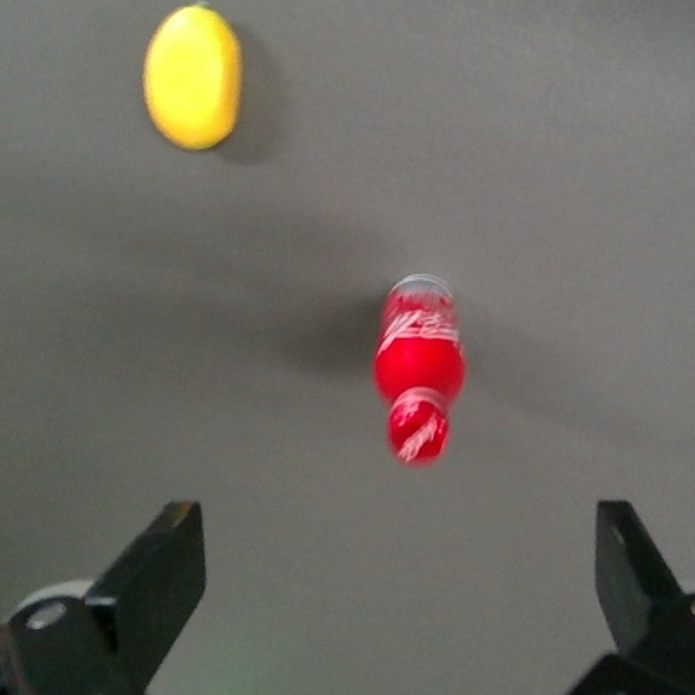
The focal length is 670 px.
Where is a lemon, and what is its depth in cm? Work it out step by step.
Pixel: (193, 58)
Edge pixels: (193, 6), (193, 148)
Size in the image = 148 - 6 = 142 px
Real size: about 8.1 cm
Distance from the camera = focal length * real size / size in the image = 670 * 8.1 / 142 = 38.2 cm
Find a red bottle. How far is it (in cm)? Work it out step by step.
Pixel: (420, 359)
Edge pixels: (375, 369), (463, 369)
Size in the image = 463 - 375 = 88 px
Real size: about 4.6 cm
Distance from the camera = focal length * real size / size in the image = 670 * 4.6 / 88 = 35.0 cm
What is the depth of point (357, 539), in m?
0.51
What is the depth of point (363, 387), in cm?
47.7
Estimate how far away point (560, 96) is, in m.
0.43
